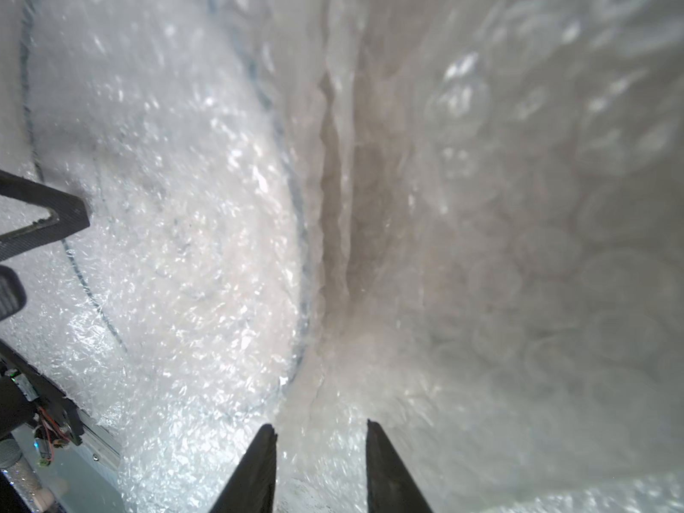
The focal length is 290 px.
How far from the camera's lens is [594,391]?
0.087 metres

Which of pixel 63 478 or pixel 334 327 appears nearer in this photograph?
pixel 334 327

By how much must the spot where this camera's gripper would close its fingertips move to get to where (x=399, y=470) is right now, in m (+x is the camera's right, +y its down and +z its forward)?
(0.021, -0.004, -0.022)

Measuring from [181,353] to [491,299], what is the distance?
0.517 ft

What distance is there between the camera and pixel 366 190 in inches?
3.68

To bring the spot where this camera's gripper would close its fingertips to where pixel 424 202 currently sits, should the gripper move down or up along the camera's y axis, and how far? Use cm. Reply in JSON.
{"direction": "up", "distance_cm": 6.8}

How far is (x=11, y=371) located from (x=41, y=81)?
1.445 ft

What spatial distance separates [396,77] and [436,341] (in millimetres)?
78

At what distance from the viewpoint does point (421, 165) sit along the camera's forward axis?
85 mm

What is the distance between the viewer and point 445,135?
0.080m

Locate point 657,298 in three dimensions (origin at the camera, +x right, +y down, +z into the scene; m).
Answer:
(0.075, 0.009, 0.075)

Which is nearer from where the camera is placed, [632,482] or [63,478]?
[632,482]

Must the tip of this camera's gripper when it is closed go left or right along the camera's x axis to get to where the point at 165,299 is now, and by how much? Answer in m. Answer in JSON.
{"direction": "left", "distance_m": 0.088}

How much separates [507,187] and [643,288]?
38 millimetres

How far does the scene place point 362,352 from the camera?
0.379 feet

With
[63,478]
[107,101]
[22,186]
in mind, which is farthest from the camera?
[63,478]

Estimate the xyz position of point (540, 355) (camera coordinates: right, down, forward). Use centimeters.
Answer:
(5.8, 2.8, 9.0)

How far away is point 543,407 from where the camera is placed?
0.308 ft

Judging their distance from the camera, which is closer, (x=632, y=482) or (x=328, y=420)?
(x=632, y=482)

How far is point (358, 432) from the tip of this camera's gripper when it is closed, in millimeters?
45

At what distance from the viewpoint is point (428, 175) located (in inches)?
3.35

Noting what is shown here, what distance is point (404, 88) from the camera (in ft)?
0.261

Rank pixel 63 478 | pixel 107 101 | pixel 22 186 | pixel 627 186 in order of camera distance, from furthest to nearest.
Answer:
pixel 63 478 → pixel 22 186 → pixel 107 101 → pixel 627 186

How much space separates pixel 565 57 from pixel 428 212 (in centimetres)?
4.2

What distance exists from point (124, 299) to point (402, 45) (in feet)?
0.627

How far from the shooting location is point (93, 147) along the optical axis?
0.432 ft

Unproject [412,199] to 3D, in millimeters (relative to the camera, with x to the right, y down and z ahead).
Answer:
(21, -16, 89)
